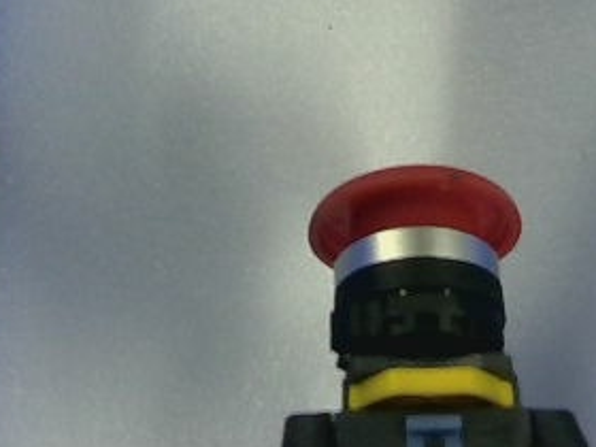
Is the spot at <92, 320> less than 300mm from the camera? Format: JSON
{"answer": true}

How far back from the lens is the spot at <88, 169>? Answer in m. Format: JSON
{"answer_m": 0.220}

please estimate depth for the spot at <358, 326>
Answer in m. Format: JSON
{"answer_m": 0.154}

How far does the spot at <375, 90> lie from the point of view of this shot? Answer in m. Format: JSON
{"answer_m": 0.222}

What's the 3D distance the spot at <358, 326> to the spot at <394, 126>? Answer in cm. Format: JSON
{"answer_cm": 8.0}

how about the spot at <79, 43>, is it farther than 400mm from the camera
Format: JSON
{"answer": false}

